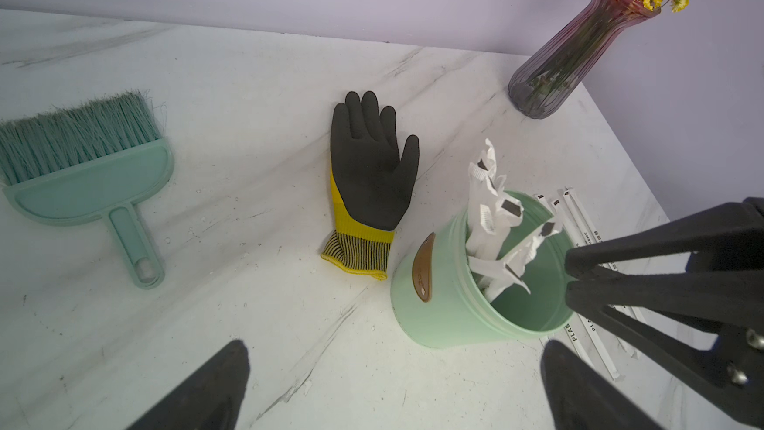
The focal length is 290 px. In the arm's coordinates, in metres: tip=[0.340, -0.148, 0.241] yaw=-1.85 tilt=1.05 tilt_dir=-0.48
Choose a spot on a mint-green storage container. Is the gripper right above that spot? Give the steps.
Mint-green storage container: pixel (450, 320)
Spot straight below the gripper: (320, 374)
Offset right in the picture ≈ 0.083 m
Offset up in the picture ≈ 0.031 m
Picture right, in the arm's axes = (cos(yaw), sin(yaw)) = (cos(-1.85), sin(-1.85)) = (-0.276, -0.961)
Picture up, in the arm's axes = (-sin(yaw), cos(yaw)) = (0.961, -0.276)
Move = offset right × picture right + offset up × picture up = 0.083 × (-0.276, -0.961) + 0.031 × (0.961, -0.276) = (0.007, -0.088) m
New position = tip + move = (0.340, -0.148) + (0.007, -0.088) = (0.347, -0.236) m
Distance to move = √(0.007² + (-0.088)²) = 0.088 m
Lined up (within 0.02 m)? 0.088 ≥ 0.02, so no
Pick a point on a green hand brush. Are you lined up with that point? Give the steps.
Green hand brush: pixel (80, 162)
Spot straight below the gripper: (320, 374)
Offset right in the picture ≈ -0.245 m
Offset up in the picture ≈ 0.161 m
Picture right, in the arm's axes = (cos(yaw), sin(yaw)) = (cos(-1.85), sin(-1.85)) = (-0.276, -0.961)
Picture up, in the arm's axes = (-sin(yaw), cos(yaw)) = (0.961, -0.276)
Move = offset right × picture right + offset up × picture up = -0.245 × (-0.276, -0.961) + 0.161 × (0.961, -0.276) = (0.222, 0.191) m
New position = tip + move = (0.340, -0.148) + (0.222, 0.191) = (0.562, 0.043) m
Distance to move = √(0.222² + 0.191²) = 0.293 m
Lined up (within 0.02 m)? 0.293 ≥ 0.02, so no
